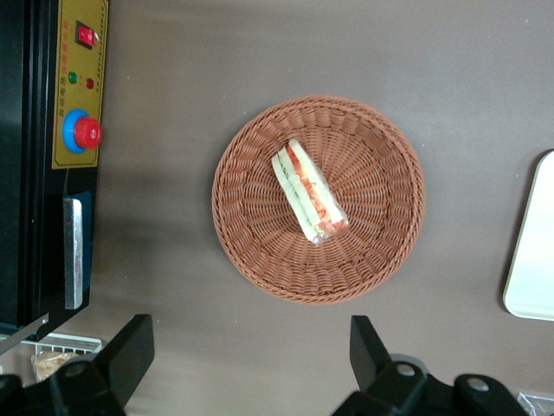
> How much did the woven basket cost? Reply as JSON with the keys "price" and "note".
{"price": null, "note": "The price can't be told from the photo."}
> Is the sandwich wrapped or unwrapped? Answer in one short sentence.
The sandwich is wrapped in clear plastic.
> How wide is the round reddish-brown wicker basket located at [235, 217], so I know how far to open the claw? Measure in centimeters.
approx. 29.4 centimeters
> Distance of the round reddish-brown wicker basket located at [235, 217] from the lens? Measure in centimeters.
approx. 50.6 centimeters
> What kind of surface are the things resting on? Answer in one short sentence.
They are resting on a smooth, plain grey surface.
